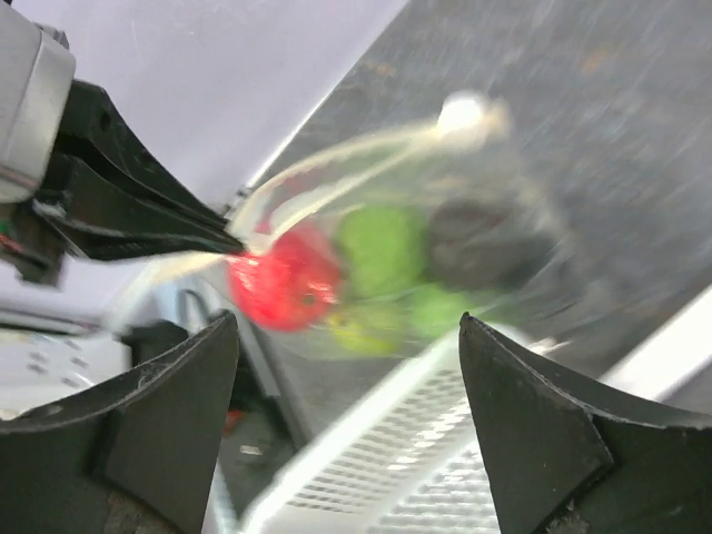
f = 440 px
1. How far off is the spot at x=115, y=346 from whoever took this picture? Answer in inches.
15.6 inches
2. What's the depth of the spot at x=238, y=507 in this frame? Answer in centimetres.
46.6 centimetres
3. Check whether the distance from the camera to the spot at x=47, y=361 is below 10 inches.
Nope
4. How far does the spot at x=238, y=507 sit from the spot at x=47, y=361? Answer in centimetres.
24.8 centimetres
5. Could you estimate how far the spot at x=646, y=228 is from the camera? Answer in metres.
0.326 metres
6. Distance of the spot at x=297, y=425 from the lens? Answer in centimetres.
45.8 centimetres
